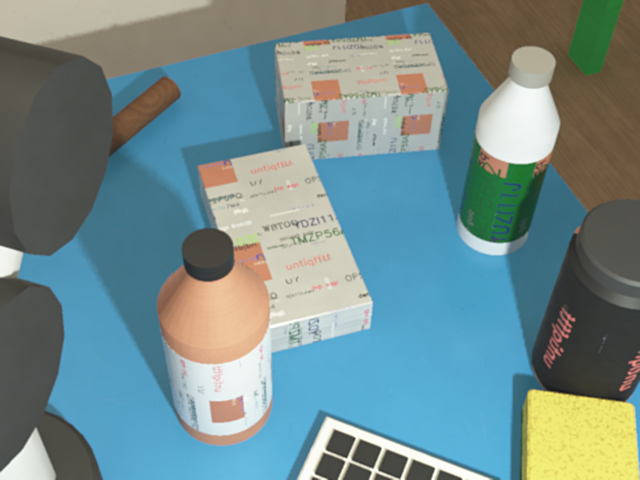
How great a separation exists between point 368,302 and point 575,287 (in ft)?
0.523

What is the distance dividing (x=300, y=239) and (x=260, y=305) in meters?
0.162

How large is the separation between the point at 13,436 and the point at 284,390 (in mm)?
248

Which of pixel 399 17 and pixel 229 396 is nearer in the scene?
pixel 229 396

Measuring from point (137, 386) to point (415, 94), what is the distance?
1.075 feet

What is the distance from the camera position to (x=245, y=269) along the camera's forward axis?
1.935 ft

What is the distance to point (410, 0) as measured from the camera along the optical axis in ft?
7.944

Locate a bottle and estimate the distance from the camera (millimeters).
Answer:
(217, 341), 574 millimeters

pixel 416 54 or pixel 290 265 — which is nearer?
pixel 290 265

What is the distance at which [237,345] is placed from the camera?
0.580m

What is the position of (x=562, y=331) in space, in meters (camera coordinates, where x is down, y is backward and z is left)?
(0.061, -0.644, -0.162)

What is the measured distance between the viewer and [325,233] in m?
0.748

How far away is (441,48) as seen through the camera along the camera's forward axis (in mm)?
948

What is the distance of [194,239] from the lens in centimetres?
56.0

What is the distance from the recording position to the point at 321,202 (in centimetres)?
76.9

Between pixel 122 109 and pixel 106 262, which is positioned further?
pixel 122 109

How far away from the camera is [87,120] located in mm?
476

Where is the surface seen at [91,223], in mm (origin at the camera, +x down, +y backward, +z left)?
(-14, -794, 188)
